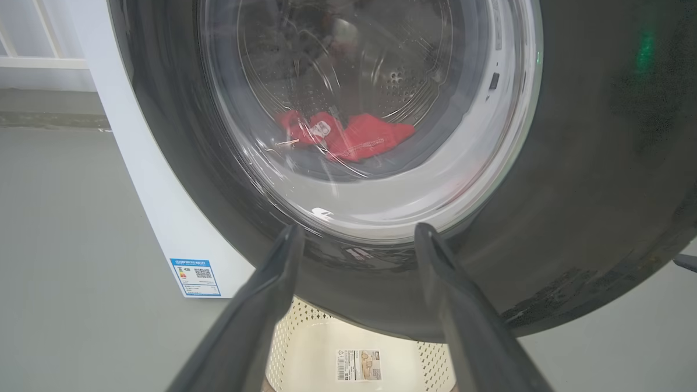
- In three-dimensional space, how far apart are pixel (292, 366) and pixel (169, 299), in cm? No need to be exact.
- Around 26 cm, point to point.
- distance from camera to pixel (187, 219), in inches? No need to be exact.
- About 17 in.
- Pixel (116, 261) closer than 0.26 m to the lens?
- No.
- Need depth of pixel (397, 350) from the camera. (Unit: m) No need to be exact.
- Roughly 0.53 m.
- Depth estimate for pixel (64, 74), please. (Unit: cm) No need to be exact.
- Somewhere near 92 cm.
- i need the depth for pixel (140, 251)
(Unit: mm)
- Roughly 601 mm from the viewpoint.
